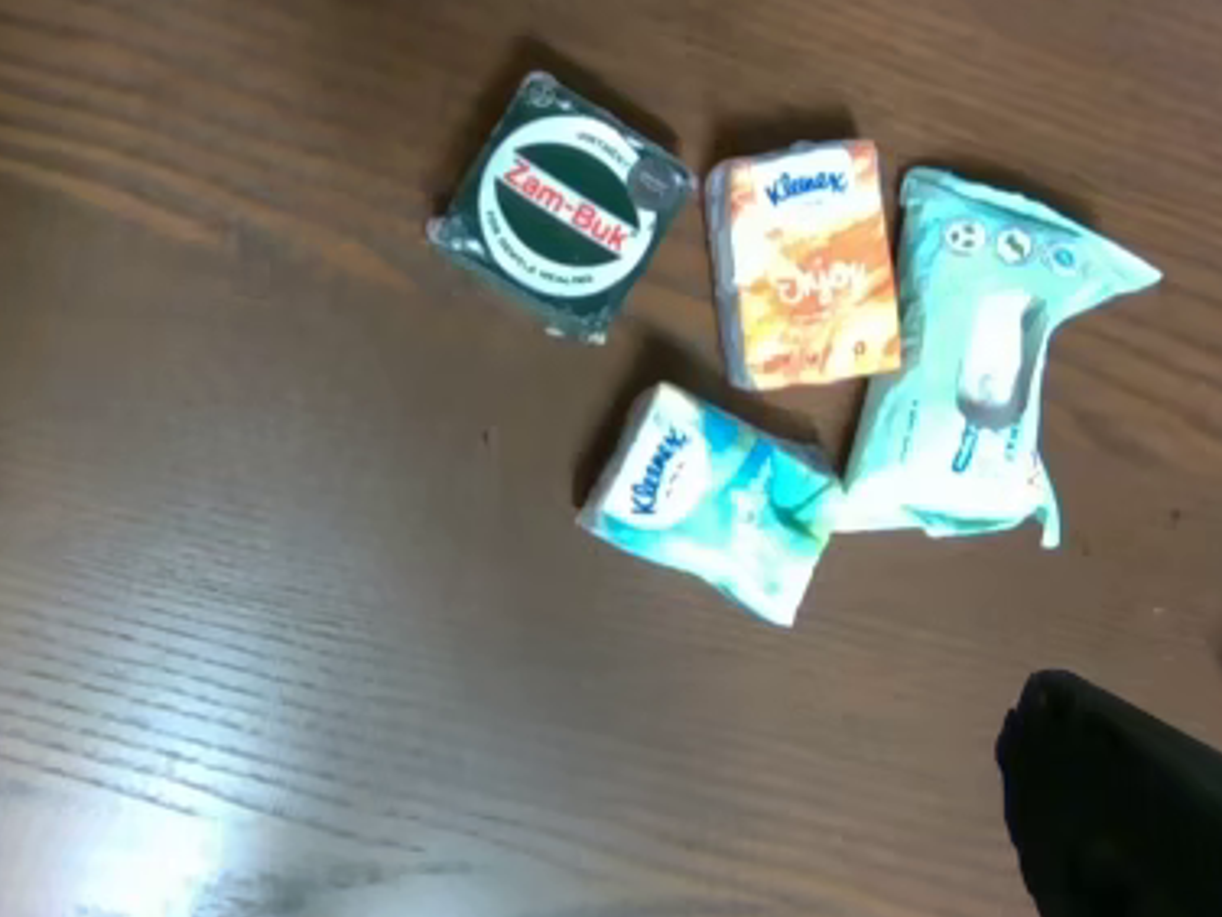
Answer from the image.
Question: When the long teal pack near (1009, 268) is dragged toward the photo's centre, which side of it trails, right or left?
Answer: right

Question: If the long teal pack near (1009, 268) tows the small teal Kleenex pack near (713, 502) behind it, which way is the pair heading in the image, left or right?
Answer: right

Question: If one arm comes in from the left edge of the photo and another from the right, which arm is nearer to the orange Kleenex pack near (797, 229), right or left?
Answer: right

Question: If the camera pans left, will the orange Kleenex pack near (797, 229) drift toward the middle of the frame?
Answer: no

